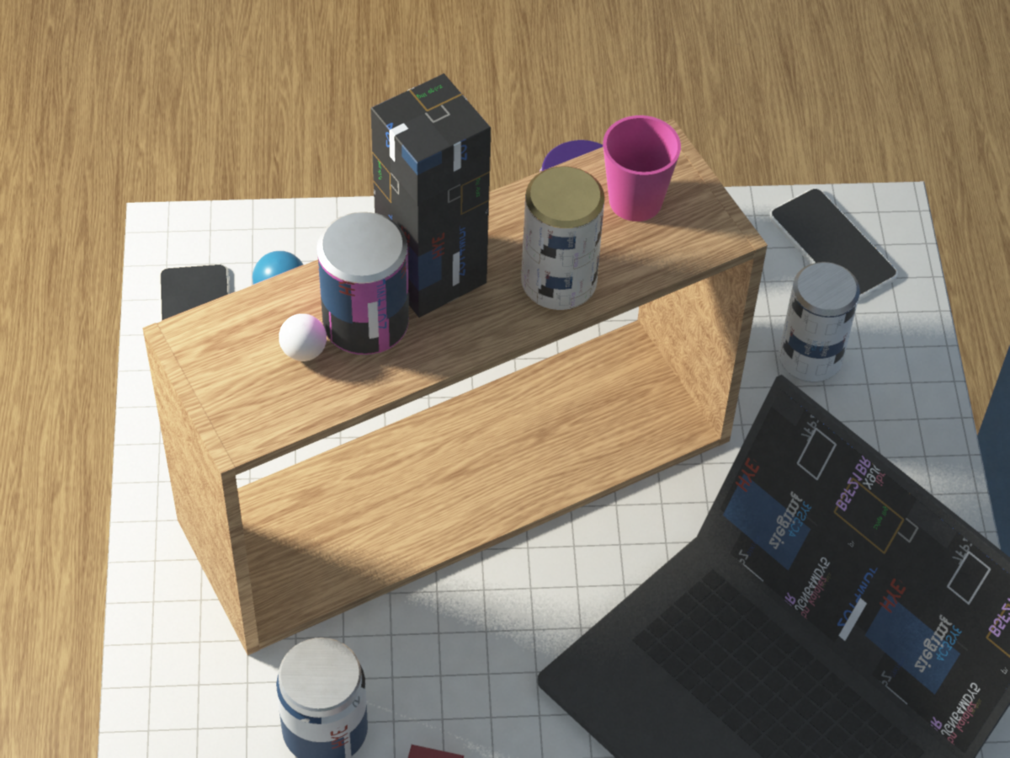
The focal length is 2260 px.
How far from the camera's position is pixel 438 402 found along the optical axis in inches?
89.78

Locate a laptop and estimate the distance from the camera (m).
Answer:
[804, 616], 2.125 m

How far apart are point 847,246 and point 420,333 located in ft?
2.106

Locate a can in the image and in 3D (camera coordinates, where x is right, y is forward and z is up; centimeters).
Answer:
(364, 283), at (-11.5, 183.5, 7.8)

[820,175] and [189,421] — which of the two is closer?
[189,421]

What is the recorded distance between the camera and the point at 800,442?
2066mm

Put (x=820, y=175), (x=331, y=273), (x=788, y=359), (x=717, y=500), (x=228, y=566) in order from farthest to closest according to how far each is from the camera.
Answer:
(x=820, y=175), (x=788, y=359), (x=717, y=500), (x=228, y=566), (x=331, y=273)

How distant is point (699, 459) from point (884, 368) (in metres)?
0.226

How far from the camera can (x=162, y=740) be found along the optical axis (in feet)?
6.757

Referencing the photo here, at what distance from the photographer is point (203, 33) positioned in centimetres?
354.3

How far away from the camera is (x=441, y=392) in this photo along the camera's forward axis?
7.503 ft

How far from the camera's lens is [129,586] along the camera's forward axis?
2.150 meters

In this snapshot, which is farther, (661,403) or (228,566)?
(661,403)

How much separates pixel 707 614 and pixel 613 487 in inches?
6.51

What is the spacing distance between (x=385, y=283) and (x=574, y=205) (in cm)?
16.9

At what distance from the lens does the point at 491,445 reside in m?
2.237

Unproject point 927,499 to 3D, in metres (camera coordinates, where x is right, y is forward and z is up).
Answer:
(0.373, 1.992, -0.106)

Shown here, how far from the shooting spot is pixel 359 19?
3568 mm

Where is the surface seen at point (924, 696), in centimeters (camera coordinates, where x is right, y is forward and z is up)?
(38.3, 205.9, -28.9)
